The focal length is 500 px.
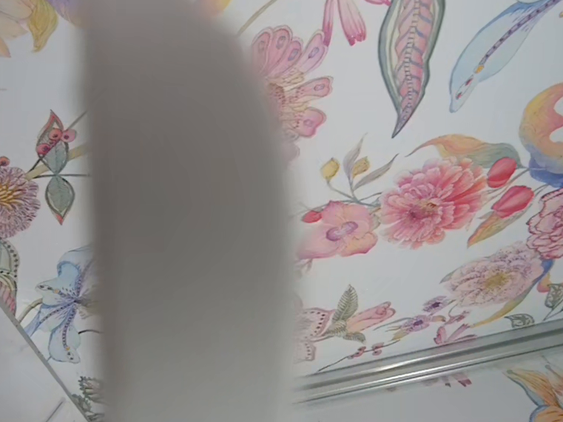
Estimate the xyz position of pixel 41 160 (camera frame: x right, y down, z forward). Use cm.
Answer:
(-21.7, -4.4, 41.7)

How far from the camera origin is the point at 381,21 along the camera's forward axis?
44.9 cm

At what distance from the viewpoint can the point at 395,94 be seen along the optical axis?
0.502 m

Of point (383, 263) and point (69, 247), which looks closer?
point (69, 247)

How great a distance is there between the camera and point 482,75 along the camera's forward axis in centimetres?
52.0

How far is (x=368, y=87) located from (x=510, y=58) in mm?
126

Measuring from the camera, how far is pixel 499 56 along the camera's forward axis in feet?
1.678

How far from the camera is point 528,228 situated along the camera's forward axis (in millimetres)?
700

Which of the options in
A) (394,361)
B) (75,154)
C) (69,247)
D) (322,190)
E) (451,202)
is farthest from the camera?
(394,361)

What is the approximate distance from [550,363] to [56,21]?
832 mm

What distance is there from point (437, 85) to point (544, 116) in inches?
5.31

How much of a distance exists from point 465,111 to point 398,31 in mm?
124

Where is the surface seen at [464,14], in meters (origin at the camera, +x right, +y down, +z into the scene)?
(0.138, -0.147, 0.472)

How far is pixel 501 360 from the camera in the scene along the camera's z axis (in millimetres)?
859

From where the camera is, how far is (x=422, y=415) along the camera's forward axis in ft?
2.631

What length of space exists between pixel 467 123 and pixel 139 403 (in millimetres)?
534

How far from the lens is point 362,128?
51.6cm

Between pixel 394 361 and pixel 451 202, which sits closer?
pixel 451 202

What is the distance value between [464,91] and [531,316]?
0.456 meters

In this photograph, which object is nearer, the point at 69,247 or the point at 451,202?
the point at 69,247

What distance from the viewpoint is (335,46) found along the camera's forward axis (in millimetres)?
449

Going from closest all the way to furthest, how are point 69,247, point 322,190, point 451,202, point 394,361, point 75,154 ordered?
point 75,154
point 69,247
point 322,190
point 451,202
point 394,361

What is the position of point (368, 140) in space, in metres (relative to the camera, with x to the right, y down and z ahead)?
(0.075, -0.062, 0.529)
